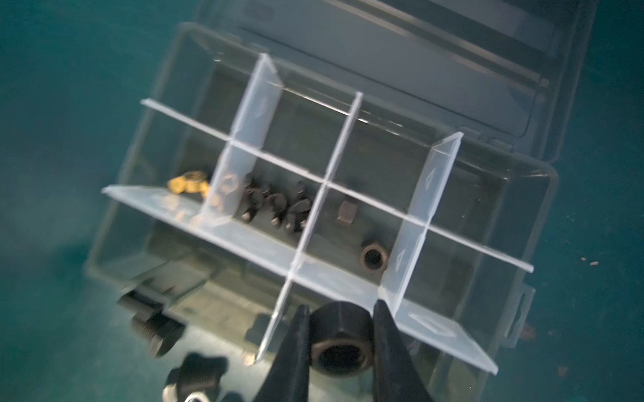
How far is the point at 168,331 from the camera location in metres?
0.221

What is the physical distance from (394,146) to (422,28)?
0.101m

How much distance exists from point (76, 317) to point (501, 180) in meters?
0.414

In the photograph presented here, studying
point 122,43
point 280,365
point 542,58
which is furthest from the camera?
point 122,43

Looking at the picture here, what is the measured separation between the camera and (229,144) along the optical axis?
170 millimetres

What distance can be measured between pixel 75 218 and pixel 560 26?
0.477 meters

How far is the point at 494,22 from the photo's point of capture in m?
0.202

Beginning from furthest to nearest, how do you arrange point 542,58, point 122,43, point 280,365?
point 122,43
point 542,58
point 280,365

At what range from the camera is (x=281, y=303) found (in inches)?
6.88

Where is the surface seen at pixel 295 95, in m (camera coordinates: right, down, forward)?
(-0.024, -0.091, 0.220)

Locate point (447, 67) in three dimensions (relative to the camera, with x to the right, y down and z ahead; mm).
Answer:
(110, -111, 207)

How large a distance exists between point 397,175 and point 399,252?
0.208 ft

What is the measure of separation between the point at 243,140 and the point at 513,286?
0.215 m

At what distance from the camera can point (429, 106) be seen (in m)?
0.209

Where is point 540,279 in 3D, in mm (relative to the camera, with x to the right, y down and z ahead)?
(186, 62, 206)

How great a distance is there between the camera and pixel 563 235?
203mm

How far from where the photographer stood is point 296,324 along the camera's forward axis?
78 mm

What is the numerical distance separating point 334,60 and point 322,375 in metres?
0.219

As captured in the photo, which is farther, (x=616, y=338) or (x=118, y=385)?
(x=118, y=385)

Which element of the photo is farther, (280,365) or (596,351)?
(596,351)

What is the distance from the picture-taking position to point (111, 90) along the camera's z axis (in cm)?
23.9

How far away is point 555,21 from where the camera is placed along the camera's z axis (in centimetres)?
19.8

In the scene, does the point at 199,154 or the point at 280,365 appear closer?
the point at 280,365
